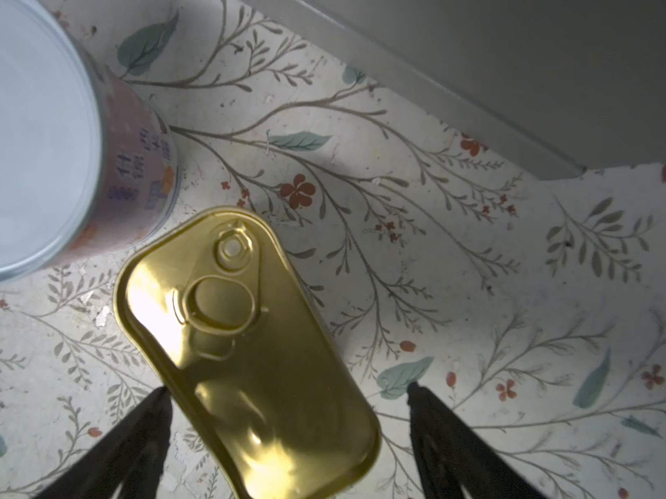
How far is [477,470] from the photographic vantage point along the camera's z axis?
66 millimetres

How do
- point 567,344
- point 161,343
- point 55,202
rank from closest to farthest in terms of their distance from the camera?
point 55,202 < point 161,343 < point 567,344

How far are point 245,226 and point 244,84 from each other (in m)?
0.076

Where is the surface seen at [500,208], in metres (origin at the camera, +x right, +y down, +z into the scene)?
(0.083, -0.020, 0.156)

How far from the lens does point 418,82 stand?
0.124 metres

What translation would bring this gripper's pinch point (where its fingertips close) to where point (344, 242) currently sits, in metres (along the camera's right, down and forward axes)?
(0.019, -0.052, 0.047)

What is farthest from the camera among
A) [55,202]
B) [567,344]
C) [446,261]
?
[567,344]

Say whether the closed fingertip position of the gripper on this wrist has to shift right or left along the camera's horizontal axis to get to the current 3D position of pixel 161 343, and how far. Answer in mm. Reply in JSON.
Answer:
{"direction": "left", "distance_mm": 40}

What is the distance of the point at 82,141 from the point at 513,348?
0.205m

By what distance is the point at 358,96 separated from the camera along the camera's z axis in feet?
0.439

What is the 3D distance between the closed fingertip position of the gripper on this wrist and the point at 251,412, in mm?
14

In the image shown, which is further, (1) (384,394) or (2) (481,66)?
(1) (384,394)

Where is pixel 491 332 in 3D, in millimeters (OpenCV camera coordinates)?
(83, 42, 165)

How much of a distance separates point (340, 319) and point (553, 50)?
4.70 inches

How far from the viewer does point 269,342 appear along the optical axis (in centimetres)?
9.1

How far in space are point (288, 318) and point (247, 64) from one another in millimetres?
107

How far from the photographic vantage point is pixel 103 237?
0.261 ft

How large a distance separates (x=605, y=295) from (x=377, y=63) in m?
0.169

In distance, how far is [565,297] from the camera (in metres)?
0.171

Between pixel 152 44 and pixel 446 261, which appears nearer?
pixel 152 44

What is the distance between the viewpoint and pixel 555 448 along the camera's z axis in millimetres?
183

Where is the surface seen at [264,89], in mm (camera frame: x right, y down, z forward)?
(-32, -69, 124)

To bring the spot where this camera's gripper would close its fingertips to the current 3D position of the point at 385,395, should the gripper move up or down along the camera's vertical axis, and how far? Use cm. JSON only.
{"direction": "down", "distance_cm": 2.5}

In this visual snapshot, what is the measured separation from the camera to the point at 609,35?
0.259 feet

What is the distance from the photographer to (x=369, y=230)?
0.471 ft

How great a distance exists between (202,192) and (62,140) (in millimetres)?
64

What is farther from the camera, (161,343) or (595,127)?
(595,127)
